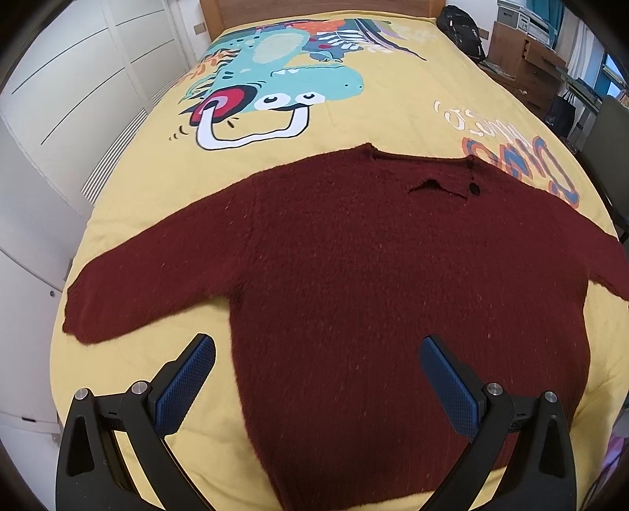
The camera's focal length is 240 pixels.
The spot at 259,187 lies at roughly 31 cm from the camera.
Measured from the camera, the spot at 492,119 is 41 cm away.
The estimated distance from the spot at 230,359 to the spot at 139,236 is 25 cm.
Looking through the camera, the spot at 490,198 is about 28 cm away.
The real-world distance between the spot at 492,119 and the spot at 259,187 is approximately 60 cm.
